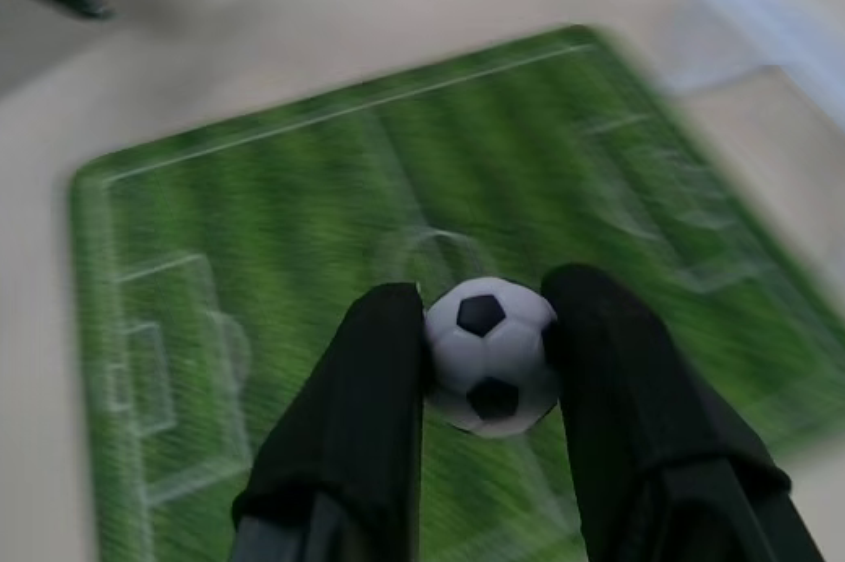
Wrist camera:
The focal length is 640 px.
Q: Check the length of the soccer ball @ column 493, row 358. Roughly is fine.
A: 2 centimeters
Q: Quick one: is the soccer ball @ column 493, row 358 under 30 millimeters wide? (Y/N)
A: Y
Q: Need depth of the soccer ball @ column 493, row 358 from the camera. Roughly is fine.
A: 8 centimeters
